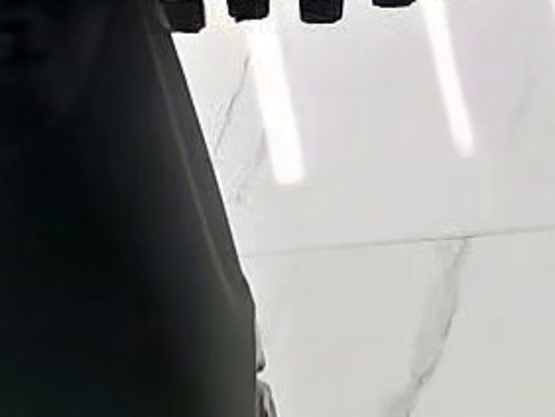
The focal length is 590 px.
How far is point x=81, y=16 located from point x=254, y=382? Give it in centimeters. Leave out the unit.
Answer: 4.2
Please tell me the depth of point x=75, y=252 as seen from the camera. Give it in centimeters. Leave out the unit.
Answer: 4.8
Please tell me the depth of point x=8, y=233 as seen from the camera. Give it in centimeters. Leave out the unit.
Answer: 4.7
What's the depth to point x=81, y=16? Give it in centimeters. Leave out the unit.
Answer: 4.5
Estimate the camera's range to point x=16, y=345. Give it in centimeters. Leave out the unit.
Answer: 5.0
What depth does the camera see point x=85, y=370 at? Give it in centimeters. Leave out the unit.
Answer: 5.2
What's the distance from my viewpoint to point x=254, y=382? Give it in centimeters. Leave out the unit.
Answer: 6.7
